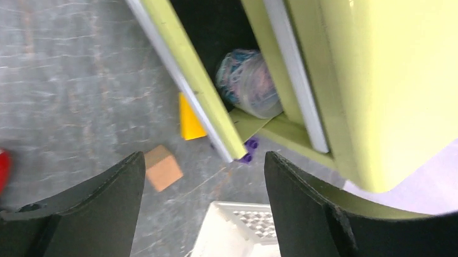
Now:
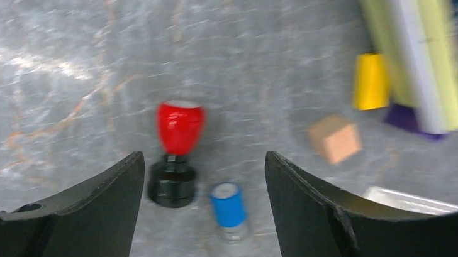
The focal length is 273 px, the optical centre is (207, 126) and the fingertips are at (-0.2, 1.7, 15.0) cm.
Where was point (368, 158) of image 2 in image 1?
[204, 178]
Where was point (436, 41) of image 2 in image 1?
[200, 93]
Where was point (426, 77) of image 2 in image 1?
[206, 119]
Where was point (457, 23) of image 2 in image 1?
[231, 74]
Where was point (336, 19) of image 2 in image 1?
[149, 63]
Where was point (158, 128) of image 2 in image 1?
out of view
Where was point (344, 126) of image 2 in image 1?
[166, 156]
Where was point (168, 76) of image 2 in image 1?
out of view
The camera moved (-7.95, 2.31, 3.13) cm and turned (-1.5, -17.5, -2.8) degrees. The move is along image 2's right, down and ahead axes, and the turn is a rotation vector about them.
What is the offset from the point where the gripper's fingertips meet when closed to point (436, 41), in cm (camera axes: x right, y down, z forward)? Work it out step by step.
Match in image 1: (200, 93)
Lens distortion: small
With the camera's turn undone = (200, 93) rotated by (1.5, 17.5, 2.8) degrees = (287, 86)
Shift in x = 287 - 436 = -149 px
Pixels from centre = 287 - 207 = 80 px
Depth = (focal length · move right - pixels from centre · move ahead) / shift = (273 · (-7.95) - 80 · 3.13) / (-149) = (-2170.35 - 250.4) / (-149) = -2420.75 / (-149) = 16.2 cm
Right of the camera ≈ 13.8 cm
Down from the camera ≈ -5.1 cm
Offset = (right, down, depth) - fingertips = (13.8, -5.1, 16.2) - (-0.2, 1.7, 15.0) = (14.0, -6.8, 1.2) cm
Would the fingertips close on that exact spot? no
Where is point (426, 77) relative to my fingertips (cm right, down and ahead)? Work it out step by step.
Match in image 1: (206, 119)
Lens distortion: small
With the camera's turn undone = (206, 119) rotated by (1.5, 17.5, 2.8) degrees = (293, 113)
Shift in x = 293 - 426 = -133 px
Pixels from centre = 293 - 207 = 86 px
Depth = (focal length · move right - pixels from centre · move ahead) / shift = (273 · (-7.95) - 86 · 3.13) / (-133) = (-2170.35 - 269.18) / (-133) = -2439.53 / (-133) = 18.3 cm
Right of the camera ≈ 14.9 cm
Down from the camera ≈ -3.3 cm
Offset = (right, down, depth) - fingertips = (14.9, -3.3, 18.3) - (-0.2, 1.7, 15.0) = (15.1, -5.0, 3.3) cm
Would the fingertips close on that exact spot? no
